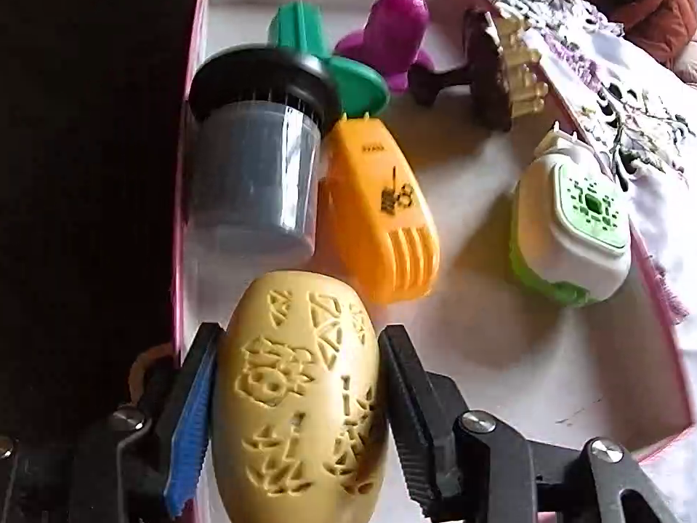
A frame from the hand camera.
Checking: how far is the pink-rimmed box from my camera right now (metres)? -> 0.150
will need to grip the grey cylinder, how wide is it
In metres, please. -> 0.040
